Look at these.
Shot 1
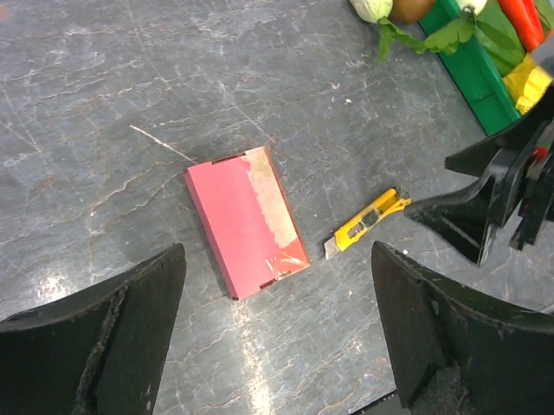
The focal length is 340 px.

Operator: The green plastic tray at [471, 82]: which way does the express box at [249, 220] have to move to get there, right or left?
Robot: right
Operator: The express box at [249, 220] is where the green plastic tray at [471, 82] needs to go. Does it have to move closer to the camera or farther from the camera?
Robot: closer
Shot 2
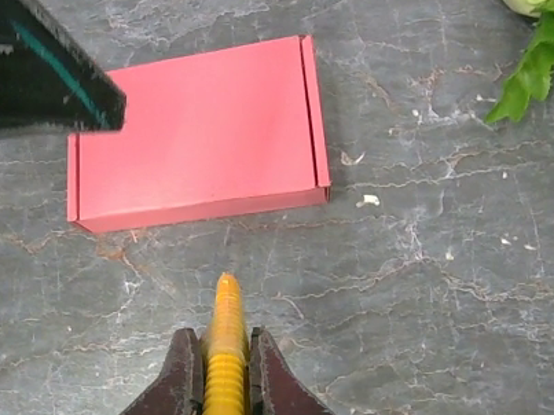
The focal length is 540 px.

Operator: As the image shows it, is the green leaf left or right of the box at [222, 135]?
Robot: right
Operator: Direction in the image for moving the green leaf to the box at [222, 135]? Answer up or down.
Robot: down
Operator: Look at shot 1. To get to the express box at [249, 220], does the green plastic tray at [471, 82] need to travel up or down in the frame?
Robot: down
